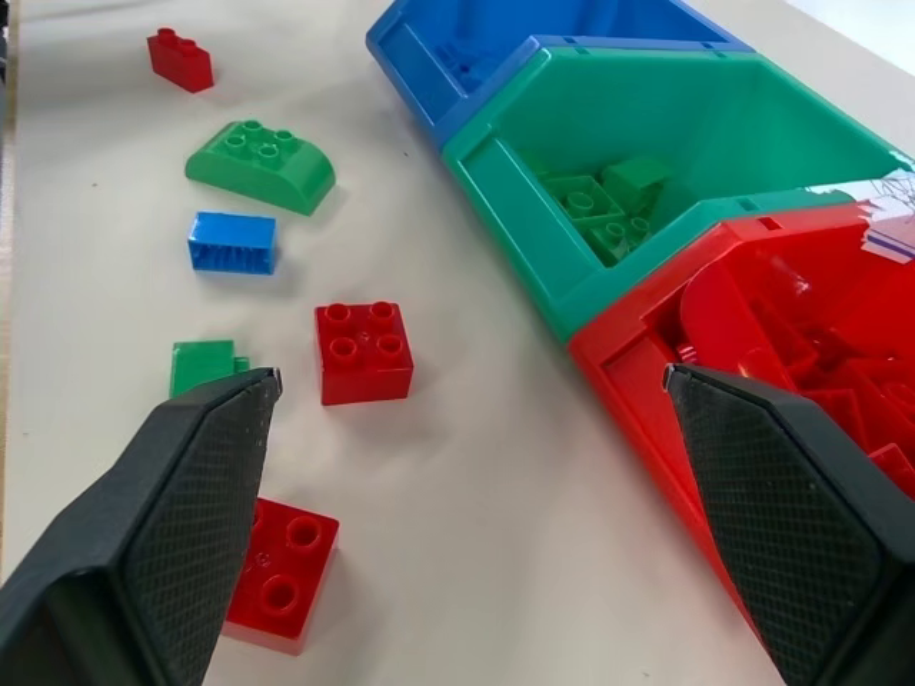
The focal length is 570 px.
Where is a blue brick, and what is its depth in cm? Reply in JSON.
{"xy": [223, 242], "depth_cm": 22.2}
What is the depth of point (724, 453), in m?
0.085
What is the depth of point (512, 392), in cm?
21.9
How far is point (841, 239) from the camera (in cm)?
20.6
